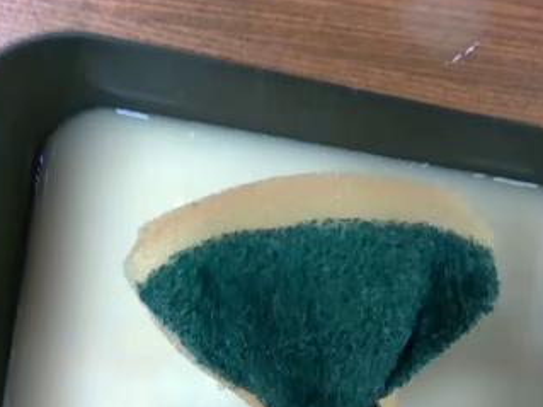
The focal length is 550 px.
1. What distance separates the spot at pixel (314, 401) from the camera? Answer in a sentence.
The camera depth at the spot at pixel (314, 401) is 7.5 cm.
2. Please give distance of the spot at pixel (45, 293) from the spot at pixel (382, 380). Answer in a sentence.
The segment joining the spot at pixel (45, 293) and the spot at pixel (382, 380) has a length of 11.1 cm.
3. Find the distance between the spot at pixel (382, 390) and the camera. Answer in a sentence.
The distance from the camera to the spot at pixel (382, 390) is 7.7 cm.
